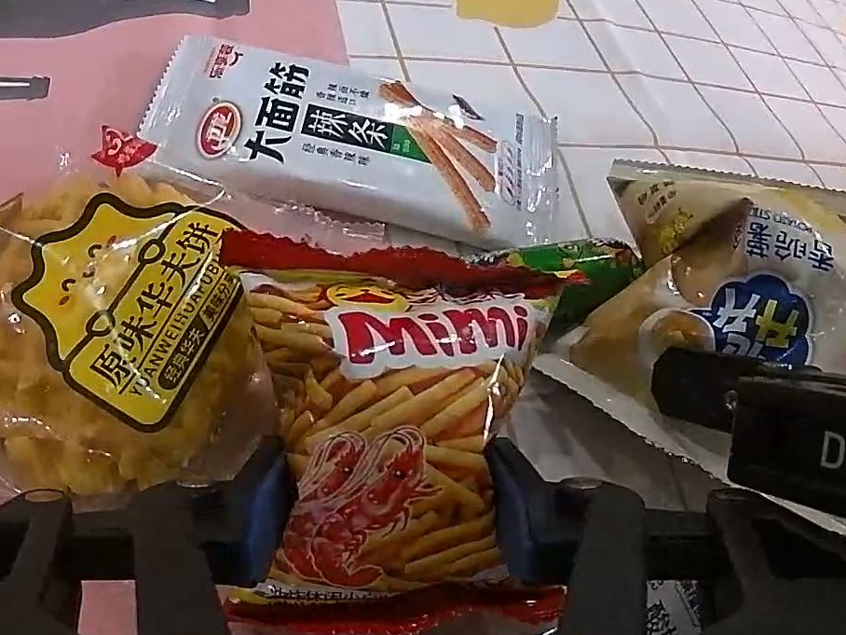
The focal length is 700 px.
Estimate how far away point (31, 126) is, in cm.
20.7
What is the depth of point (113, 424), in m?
0.14
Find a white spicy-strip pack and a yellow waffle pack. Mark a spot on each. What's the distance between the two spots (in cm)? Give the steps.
White spicy-strip pack: pixel (354, 143), depth ≈ 21.6 cm
Yellow waffle pack: pixel (94, 347), depth ≈ 14.1 cm
Offset in the image plane ≈ 7.9 cm
Depth offset = 21.6 − 14.1 = 7.5 cm
Straight-line distance = √(offset in the image plane² + depth offset²) = √(7.9² + 7.5²) = 10.9 cm
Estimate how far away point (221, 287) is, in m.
0.16
